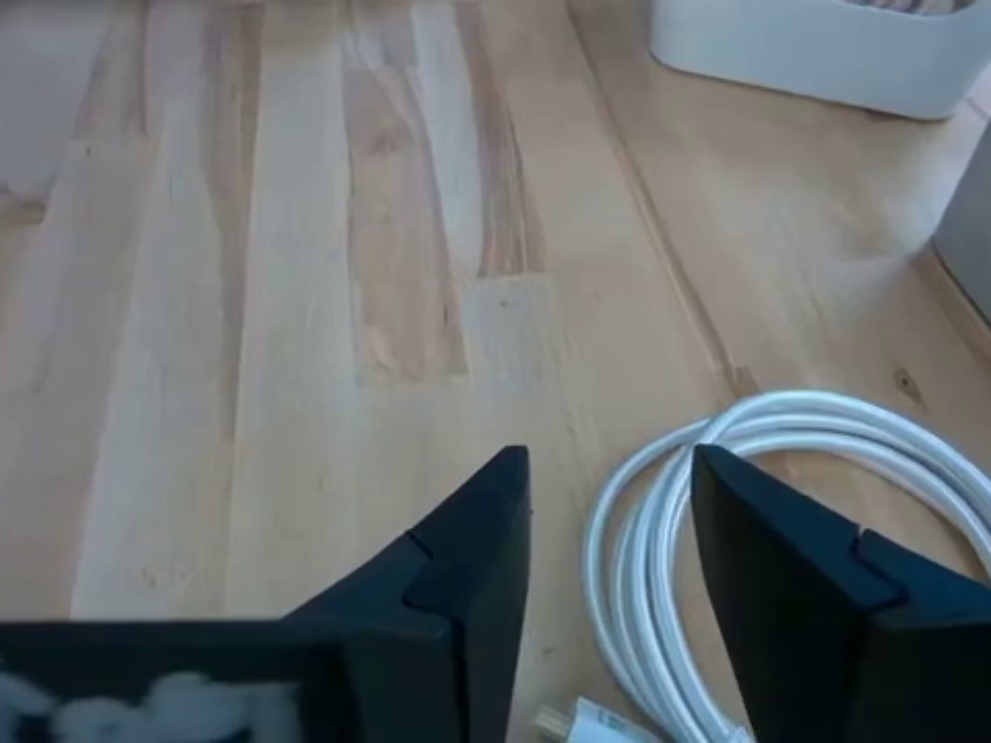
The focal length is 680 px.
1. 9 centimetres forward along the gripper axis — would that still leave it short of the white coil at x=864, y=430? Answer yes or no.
yes
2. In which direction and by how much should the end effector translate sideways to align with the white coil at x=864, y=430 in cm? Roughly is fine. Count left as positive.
-10
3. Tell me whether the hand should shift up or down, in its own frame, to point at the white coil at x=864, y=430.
down
